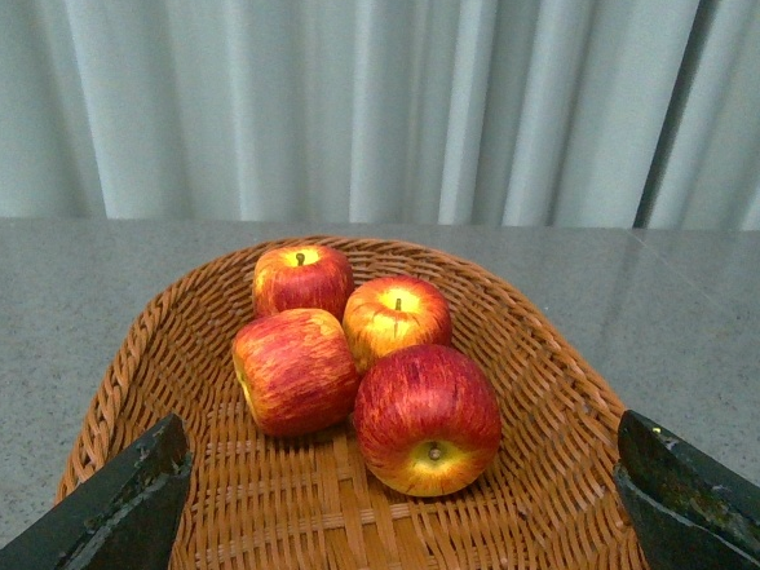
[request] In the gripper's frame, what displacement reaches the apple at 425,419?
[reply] The fingertips will meet the apple at 425,419 after a gripper-frame move of 2.6 cm right, 8.2 cm down and 9.1 cm forward.
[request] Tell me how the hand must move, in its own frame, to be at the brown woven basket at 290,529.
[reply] It's 3.5 cm left, 14.1 cm down and 8.1 cm forward in the gripper's frame.
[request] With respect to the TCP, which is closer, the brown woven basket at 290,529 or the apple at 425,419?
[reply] Closer one's the apple.
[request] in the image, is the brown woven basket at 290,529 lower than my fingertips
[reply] Yes.
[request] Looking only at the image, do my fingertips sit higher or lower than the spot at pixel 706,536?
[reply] In the image, the fingertips appear higher than the spot at pixel 706,536.
